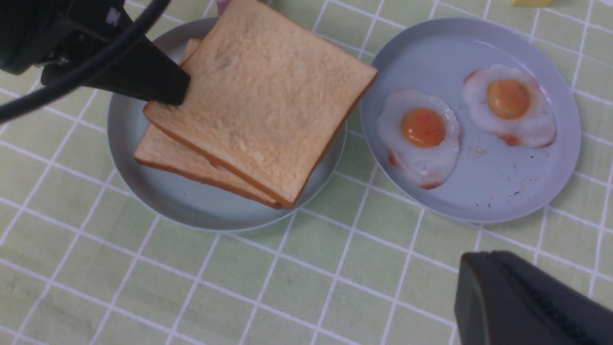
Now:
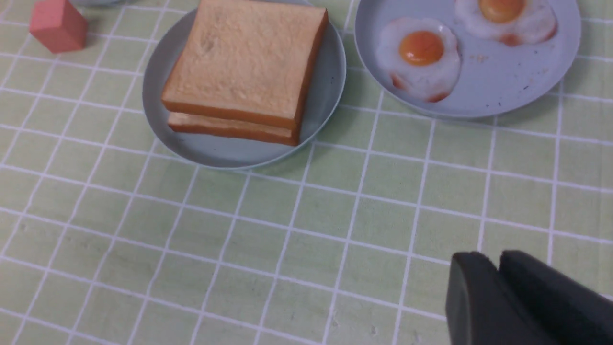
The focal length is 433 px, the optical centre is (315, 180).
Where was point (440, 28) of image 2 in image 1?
[446, 111]
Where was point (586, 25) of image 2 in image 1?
[583, 141]
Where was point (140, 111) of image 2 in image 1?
[101, 128]
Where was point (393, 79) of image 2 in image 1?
[390, 155]
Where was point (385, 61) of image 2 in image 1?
[384, 133]
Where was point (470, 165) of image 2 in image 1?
[452, 265]
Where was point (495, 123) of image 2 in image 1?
[481, 225]
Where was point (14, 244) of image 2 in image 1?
out of view
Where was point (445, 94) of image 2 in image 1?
[439, 183]
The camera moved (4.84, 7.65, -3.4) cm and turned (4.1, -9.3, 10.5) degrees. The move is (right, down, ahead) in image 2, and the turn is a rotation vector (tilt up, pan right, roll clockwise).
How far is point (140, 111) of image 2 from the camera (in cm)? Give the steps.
Same point in image 1: (101, 128)
Lens distortion: small
Without the rotation = (101, 128) rotated by (-4.1, 9.3, -10.5) degrees = (180, 192)
Shift in y = 192 - 111 = 81 px
Pixels from centre = 192 - 180 = 12 px
Depth = (focal length · move down - pixels from centre · move ahead) / shift = (433 · 7.65 - 12 · (-3.4)) / 81 = (3312.45 - (-40.8)) / 81 = 3353.25 / 81 = 41.4 cm
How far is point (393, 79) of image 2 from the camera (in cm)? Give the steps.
Same point in image 1: (390, 155)
Lens distortion: small
Without the rotation = (390, 155) rotated by (-4.1, 9.3, -10.5) degrees = (461, 165)
Shift in y = 165 - 79 = 86 px
Pixels from centre = 165 - 180 = -15 px
Depth = (focal length · move down - pixels from centre · move ahead) / shift = (433 · 7.65 - (-15) · (-3.4)) / 86 = (3312.45 - 51) / 86 = 3261.45 / 86 = 37.9 cm
